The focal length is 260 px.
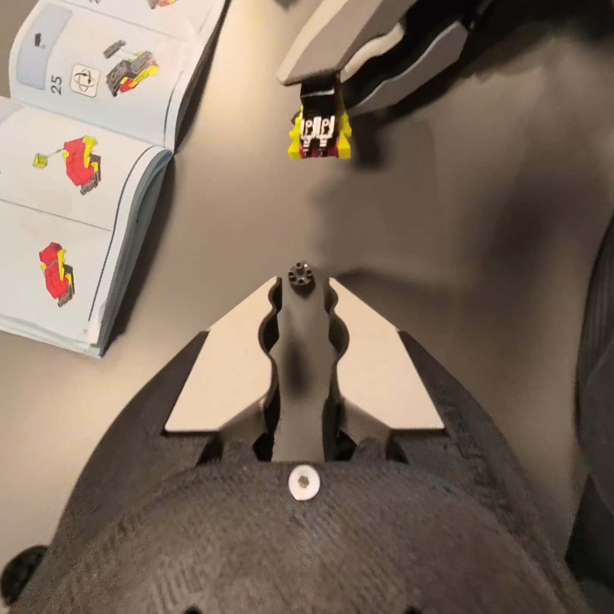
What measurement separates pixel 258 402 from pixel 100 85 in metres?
0.213

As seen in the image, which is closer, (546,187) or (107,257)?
(107,257)

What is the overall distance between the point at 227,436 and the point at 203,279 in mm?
119

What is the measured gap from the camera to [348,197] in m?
0.170

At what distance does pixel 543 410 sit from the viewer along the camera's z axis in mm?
170

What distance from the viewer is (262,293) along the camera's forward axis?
117 millimetres

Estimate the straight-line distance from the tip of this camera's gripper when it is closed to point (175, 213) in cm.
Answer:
9.5

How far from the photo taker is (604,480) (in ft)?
0.489

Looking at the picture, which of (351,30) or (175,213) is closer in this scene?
(351,30)

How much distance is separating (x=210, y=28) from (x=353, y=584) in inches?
10.33

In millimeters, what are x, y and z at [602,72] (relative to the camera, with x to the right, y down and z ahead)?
(211, -168, 184)

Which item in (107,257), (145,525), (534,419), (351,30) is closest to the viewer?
(145,525)

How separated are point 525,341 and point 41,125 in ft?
1.055

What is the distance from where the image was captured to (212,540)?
4.3 centimetres

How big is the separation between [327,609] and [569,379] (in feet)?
0.722

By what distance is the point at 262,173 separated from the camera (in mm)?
168

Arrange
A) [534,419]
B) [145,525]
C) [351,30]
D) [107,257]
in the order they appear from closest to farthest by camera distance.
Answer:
[145,525] < [351,30] < [107,257] < [534,419]

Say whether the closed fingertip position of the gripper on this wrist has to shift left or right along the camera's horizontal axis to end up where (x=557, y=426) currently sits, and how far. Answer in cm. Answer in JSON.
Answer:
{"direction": "right", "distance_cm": 16.5}

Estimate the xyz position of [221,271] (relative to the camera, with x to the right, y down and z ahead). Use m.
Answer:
(-0.054, -0.022, 0.163)

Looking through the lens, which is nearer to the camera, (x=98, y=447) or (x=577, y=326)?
(x=98, y=447)

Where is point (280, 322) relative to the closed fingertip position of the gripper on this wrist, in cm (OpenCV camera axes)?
(-1.7, 2.5, 1.1)

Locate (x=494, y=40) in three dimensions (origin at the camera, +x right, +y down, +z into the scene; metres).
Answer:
(0.107, -0.153, 0.147)

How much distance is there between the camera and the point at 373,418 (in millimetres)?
66

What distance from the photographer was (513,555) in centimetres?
4.2

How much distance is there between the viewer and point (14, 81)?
0.511 ft

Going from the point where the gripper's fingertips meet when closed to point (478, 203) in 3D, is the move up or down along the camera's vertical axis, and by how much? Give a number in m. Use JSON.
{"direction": "up", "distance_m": 0.055}

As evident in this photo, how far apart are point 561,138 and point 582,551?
0.275 m
